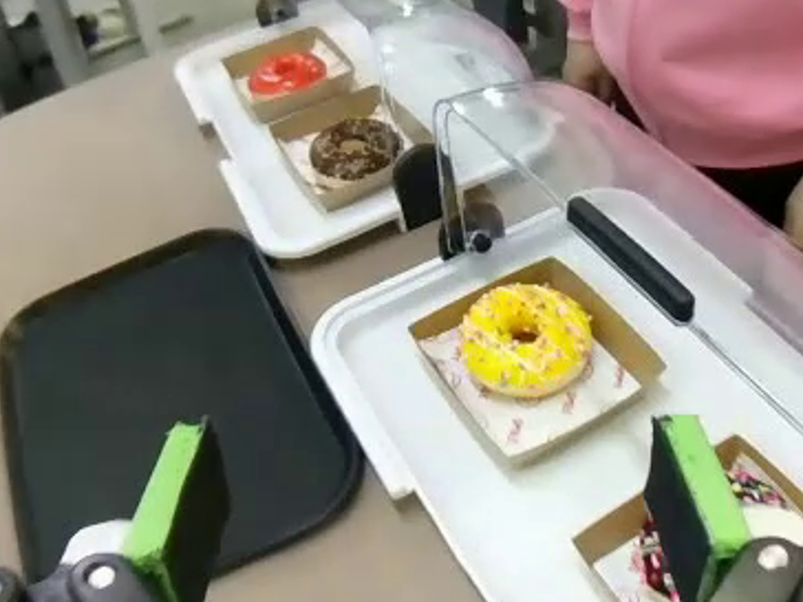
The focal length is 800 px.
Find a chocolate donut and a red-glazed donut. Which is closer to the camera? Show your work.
Chocolate donut: at (360, 146), depth: about 75.8 cm
Red-glazed donut: at (287, 73), depth: about 87.4 cm
Comparison: 75.8 < 87.4
Closer: chocolate donut
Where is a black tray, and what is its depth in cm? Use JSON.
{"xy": [179, 334], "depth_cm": 63.8}
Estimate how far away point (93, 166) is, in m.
0.858
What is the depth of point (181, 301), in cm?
66.8
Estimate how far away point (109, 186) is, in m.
0.819
